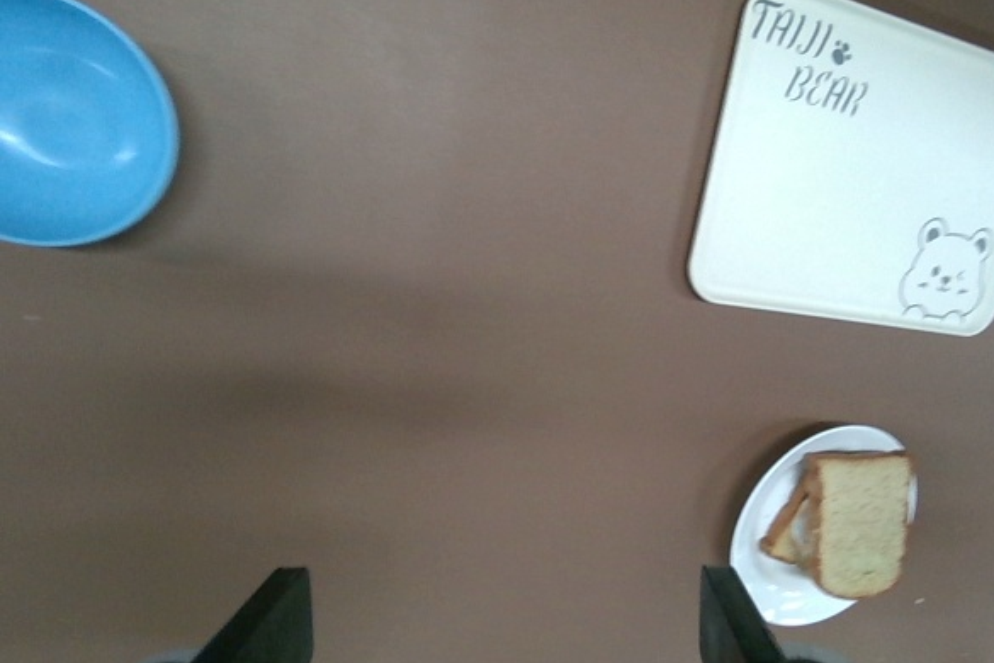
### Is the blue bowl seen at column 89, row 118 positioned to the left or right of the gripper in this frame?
Left, that's it.

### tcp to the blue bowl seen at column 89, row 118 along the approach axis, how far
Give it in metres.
Estimated 0.236 m.

